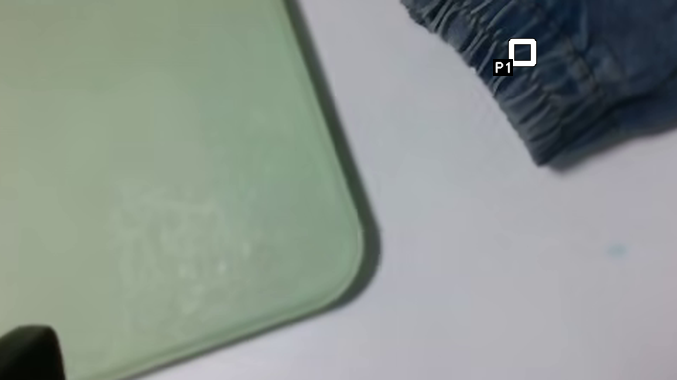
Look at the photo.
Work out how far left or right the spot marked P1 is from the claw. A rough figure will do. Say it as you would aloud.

right six centimetres

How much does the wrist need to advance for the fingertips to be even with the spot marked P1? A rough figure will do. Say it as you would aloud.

twenty-seven centimetres

